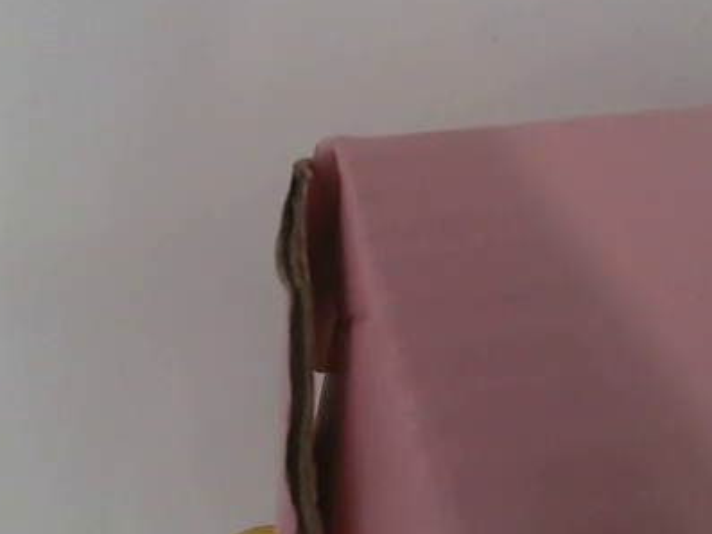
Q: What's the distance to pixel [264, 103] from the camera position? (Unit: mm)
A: 215
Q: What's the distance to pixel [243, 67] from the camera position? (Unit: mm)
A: 215
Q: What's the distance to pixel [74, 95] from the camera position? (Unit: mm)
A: 236
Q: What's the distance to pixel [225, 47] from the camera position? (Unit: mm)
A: 215
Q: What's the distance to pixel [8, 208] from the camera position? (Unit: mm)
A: 257
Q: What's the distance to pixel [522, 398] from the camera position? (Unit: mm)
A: 60
